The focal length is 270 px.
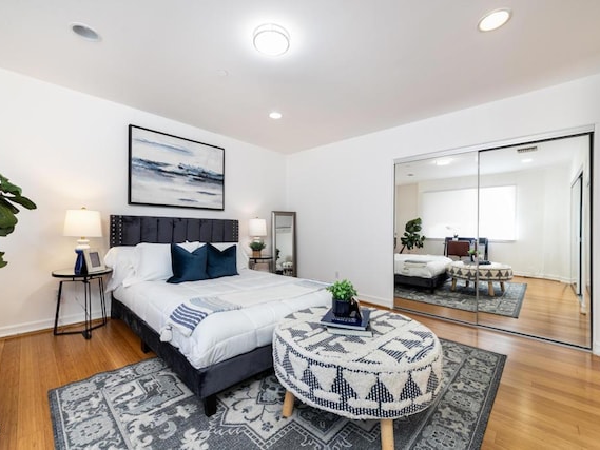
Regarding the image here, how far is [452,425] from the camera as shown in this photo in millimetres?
1659

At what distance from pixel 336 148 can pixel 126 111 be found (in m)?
3.13

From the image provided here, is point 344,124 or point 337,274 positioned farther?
point 337,274

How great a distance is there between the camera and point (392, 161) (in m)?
4.00

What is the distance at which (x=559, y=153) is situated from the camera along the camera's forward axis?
2966 millimetres

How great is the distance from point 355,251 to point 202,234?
2.40 m

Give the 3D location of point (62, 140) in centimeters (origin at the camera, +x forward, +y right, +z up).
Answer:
(293, -265, 94)

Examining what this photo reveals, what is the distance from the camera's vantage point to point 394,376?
1327 millimetres

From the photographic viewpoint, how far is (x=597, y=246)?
8.79 feet

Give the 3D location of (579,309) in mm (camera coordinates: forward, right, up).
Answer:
(2908, 2907, -879)

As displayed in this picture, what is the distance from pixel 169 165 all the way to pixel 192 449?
3304 mm

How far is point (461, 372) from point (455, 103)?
2.86m

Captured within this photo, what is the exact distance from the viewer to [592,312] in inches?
107

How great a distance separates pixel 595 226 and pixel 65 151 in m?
5.54

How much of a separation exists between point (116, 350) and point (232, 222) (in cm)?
233

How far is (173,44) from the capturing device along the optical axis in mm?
2176

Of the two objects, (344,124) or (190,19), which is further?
(344,124)

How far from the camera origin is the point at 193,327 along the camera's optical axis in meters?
1.72

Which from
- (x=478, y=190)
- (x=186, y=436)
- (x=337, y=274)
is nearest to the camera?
(x=186, y=436)

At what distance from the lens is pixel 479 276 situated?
137 inches

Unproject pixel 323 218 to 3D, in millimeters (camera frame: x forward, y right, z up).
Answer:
(4855, 407, 114)

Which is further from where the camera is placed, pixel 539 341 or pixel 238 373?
pixel 539 341

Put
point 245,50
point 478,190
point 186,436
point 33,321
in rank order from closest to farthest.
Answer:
point 186,436 < point 245,50 < point 33,321 < point 478,190
